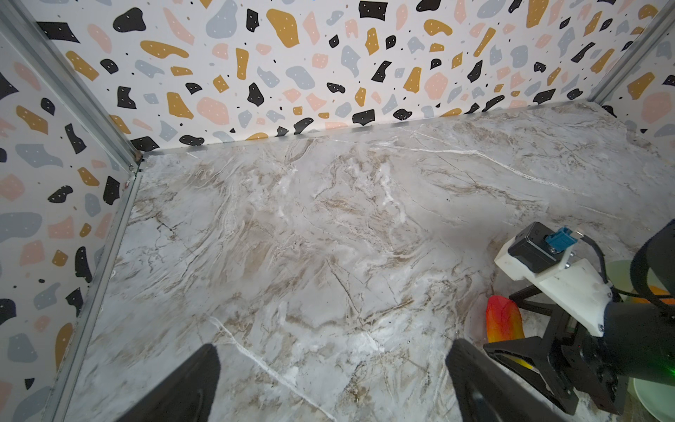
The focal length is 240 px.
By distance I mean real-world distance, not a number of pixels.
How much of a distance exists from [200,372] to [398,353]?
28.2 centimetres

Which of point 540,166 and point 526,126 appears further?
point 526,126

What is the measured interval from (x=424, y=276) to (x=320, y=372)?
19.4 centimetres

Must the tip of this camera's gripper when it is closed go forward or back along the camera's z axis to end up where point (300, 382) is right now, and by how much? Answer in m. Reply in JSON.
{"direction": "forward", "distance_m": 0.192}

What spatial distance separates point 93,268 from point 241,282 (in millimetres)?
282

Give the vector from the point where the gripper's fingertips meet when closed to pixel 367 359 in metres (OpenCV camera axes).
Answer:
(0.044, 0.114, 0.206)

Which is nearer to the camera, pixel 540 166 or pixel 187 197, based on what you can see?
pixel 187 197

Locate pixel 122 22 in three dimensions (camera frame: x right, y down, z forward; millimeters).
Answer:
(-320, -282, 357)

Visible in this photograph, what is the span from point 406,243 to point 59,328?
0.532 m

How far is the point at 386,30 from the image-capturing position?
1.456 feet

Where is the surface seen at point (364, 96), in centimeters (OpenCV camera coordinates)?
(6.9, -26.4, 53.5)

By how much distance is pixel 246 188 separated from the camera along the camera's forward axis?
17.75 inches

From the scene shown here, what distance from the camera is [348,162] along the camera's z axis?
0.492 meters

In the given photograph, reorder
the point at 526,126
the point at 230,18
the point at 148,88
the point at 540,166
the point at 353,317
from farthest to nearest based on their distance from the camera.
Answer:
the point at 526,126 → the point at 540,166 → the point at 148,88 → the point at 230,18 → the point at 353,317

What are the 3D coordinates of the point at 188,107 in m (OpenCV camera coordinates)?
(-0.291, -0.213, 0.472)

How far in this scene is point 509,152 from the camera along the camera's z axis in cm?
51.4

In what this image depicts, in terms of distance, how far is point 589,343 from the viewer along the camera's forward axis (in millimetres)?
201

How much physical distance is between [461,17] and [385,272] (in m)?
0.479

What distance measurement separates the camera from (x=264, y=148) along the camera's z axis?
51.2cm

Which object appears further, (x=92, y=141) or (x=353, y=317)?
(x=92, y=141)

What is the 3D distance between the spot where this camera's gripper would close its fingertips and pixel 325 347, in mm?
237

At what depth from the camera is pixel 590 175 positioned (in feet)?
1.570

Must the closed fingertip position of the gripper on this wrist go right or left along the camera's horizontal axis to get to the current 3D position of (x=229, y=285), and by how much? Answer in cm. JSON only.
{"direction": "left", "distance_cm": 15.4}

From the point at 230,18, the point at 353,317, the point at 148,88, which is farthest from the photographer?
the point at 148,88

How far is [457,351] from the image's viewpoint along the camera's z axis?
0.088m

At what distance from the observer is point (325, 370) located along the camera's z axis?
0.964 feet

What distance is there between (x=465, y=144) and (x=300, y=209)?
0.394 metres
